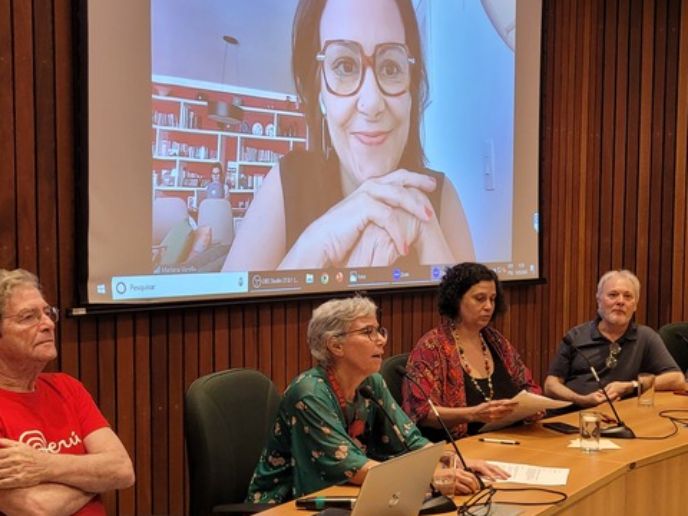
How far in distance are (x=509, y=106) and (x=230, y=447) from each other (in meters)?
3.14

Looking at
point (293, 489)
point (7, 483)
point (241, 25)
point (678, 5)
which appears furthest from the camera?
point (678, 5)

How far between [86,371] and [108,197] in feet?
2.16

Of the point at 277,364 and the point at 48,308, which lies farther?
the point at 277,364

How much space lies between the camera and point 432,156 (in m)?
5.02

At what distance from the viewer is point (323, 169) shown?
4.44 m

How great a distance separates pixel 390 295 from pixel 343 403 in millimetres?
2087

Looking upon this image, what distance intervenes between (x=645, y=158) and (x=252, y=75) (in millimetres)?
3337

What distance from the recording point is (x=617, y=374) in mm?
4056

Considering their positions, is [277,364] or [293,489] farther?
[277,364]

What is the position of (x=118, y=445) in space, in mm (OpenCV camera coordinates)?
(-620, 515, 2703)

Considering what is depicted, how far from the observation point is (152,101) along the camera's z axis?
3.76m

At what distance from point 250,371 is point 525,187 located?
286 centimetres

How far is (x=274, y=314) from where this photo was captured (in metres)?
4.37

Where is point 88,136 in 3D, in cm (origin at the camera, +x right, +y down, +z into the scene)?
(-92, -44, 357)

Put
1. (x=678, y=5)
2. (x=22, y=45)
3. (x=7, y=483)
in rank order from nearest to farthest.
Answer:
(x=7, y=483) < (x=22, y=45) < (x=678, y=5)

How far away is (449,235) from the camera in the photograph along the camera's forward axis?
513 centimetres

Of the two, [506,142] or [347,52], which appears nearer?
[347,52]

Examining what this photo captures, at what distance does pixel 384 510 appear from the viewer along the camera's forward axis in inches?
81.7

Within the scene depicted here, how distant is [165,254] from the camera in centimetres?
384

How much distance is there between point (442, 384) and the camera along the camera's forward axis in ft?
11.5

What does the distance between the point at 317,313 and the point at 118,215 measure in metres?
1.18

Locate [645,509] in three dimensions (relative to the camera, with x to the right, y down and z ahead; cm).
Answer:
(94, 79, 298)
